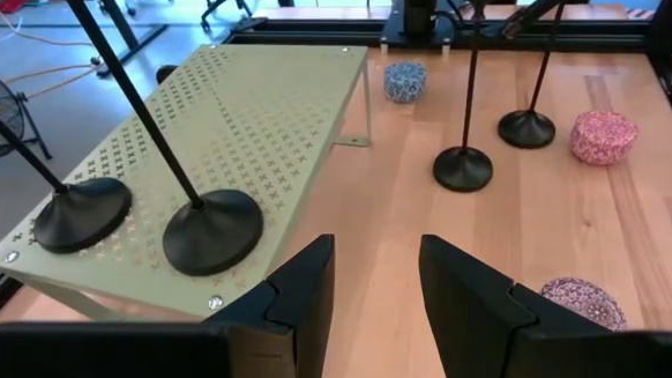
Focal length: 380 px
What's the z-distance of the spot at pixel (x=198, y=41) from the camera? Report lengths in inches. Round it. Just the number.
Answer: 113
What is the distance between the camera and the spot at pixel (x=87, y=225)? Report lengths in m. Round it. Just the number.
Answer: 0.27
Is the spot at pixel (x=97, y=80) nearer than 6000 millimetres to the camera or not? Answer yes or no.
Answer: Yes.
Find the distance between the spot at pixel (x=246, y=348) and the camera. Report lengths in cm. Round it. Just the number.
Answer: 4
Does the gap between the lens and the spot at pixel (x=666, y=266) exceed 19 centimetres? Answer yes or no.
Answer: Yes.
